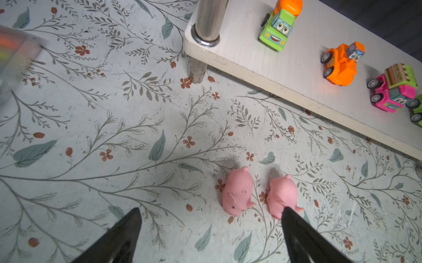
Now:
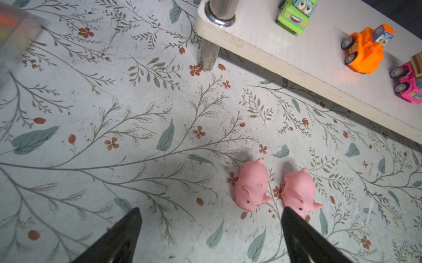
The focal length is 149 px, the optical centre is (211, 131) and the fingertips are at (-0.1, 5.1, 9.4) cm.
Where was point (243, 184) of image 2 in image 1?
[229, 191]
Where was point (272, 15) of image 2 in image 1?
[255, 33]
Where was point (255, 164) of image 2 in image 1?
[240, 171]
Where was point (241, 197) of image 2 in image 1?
[227, 203]
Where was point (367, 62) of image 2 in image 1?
[342, 75]
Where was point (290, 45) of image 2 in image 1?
[271, 61]
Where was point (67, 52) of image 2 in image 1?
[65, 70]
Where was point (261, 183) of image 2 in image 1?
[245, 190]
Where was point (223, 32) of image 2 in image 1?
[208, 52]
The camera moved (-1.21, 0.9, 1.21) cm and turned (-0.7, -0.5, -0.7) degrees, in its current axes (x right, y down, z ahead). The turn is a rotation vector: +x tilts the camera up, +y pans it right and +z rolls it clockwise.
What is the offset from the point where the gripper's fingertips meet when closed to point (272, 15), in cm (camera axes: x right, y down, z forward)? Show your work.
Match in image 1: (255, 33)
Lens distortion: small, but non-square pixels can throw off triangulation
Estimated depth ≈ 16.2 cm
Right of the camera ≈ 6.7 cm
Down from the camera ≈ -11.9 cm
From the fingertips = (right, down, depth) - fingertips = (6.7, -11.9, 16.2) - (-0.1, 5.1, 9.4) = (6.8, -17.0, 6.8) cm
Is that point where the fingertips would close? no
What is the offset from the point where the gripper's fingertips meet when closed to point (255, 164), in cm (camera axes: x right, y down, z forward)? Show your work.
Match in image 1: (240, 171)
Lens distortion: small
With the camera's turn undone = (240, 171) rotated by (0.7, 0.5, 0.7) degrees = (241, 169)
Disparity in x = 241 - 255 = -14 px
Pixels from centre = 241 - 211 = 30 px
Depth = (focal length × move right - pixels from centre × move ahead) / disparity = (149 × (-1.21) - 30 × 1.21) / (-14) = (-180.29 - 36.3) / (-14) = -216.59 / (-14) = 15.5 cm
Right of the camera ≈ 4.6 cm
Down from the camera ≈ 3.2 cm
From the fingertips = (right, down, depth) - fingertips = (4.6, 3.2, 15.5) - (-0.1, 5.1, 9.4) = (4.7, -1.9, 6.1) cm
Is that point where the fingertips would close? no
